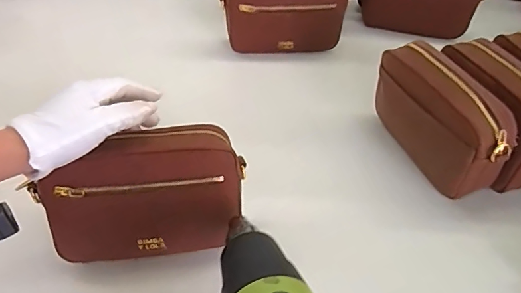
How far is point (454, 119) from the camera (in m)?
0.52
